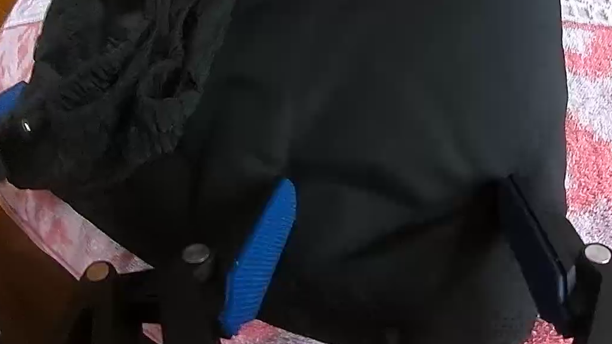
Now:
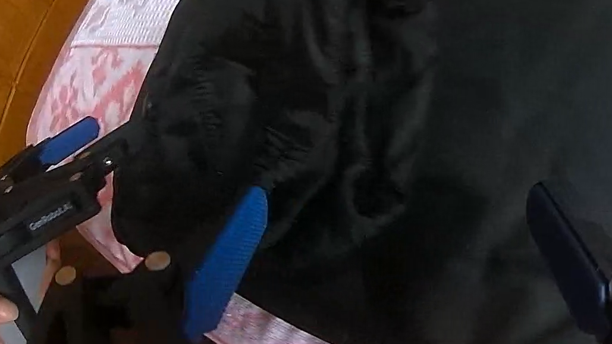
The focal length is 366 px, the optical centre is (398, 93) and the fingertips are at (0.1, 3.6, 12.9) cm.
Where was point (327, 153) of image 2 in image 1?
[139, 50]
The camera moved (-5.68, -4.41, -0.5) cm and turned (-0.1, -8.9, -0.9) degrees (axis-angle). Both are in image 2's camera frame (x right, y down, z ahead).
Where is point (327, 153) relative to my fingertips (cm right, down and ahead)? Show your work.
Same point in image 1: (139, 50)
Lens distortion: too large to triangulate
Depth ≈ 16.1 cm
Right of the camera = (x - centre x) · depth / focal length = (327 - 398) · 16.1 / 366 = -3.1 cm
Down from the camera = (y - centre y) · depth / focal length = (153 - 93) · 16.1 / 366 = 2.6 cm
From the fingertips = (right, down, depth) - fingertips = (-3.1, 2.6, 16.1) - (0.1, 3.6, 12.9) = (-3.2, -1.0, 3.2) cm
Would the fingertips close on that exact spot? no
